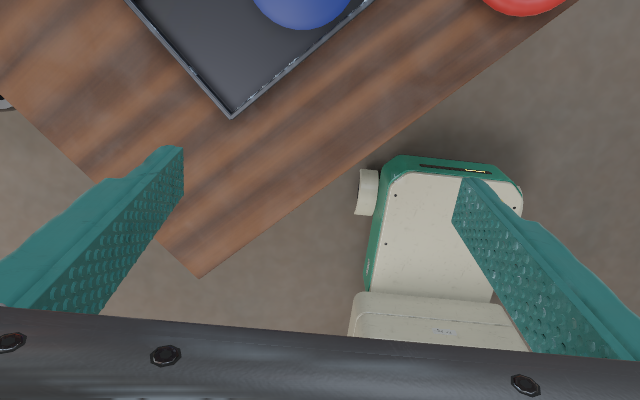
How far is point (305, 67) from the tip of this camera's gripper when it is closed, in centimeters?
25.7

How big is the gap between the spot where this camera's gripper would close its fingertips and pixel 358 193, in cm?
114.3

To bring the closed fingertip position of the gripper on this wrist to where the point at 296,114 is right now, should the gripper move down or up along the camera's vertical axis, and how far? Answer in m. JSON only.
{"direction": "up", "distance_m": 0.081}

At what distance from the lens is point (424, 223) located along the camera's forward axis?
1173 mm

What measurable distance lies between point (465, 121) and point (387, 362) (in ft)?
4.286

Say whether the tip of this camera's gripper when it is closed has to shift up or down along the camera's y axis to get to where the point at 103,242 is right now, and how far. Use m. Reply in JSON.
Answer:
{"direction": "down", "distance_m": 0.019}

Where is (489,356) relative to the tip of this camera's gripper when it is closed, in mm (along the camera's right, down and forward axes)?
(29, 34, -130)

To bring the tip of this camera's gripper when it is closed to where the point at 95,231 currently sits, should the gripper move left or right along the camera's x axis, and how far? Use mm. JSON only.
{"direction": "left", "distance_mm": 64}

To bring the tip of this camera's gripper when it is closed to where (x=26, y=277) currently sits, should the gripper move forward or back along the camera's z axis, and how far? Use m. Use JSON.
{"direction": "back", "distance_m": 0.109}

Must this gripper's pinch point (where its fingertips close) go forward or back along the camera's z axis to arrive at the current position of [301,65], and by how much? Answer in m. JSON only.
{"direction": "forward", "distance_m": 0.224}

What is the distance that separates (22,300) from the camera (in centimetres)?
9.4

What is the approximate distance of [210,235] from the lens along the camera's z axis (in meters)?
0.507

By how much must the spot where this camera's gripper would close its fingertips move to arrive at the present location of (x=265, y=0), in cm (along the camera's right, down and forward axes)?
(-4.9, -16.9, 17.9)

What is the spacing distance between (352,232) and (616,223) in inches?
33.50

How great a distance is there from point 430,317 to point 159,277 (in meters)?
0.900

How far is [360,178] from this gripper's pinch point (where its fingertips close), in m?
1.045

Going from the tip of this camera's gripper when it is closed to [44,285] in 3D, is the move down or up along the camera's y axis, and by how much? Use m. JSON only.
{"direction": "down", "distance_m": 0.026}

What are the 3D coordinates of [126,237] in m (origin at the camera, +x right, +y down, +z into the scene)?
(-0.062, 0.012, 0.142)

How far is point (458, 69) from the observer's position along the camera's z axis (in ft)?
1.426

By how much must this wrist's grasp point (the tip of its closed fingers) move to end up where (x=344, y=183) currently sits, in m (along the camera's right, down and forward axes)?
(0.075, -0.044, 1.154)
